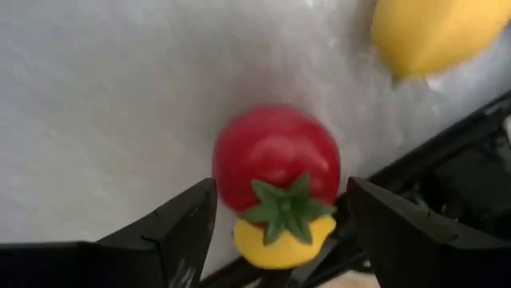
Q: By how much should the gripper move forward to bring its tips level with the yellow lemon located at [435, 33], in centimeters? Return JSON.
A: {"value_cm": 1.4}
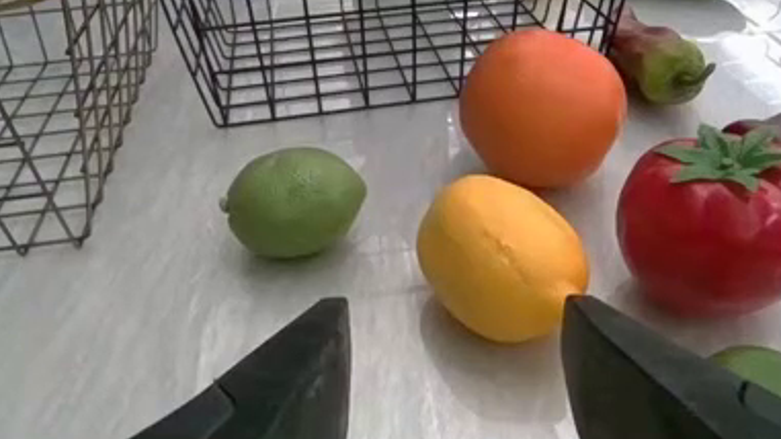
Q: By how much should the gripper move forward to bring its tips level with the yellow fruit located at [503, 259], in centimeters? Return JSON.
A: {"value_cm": 11.0}
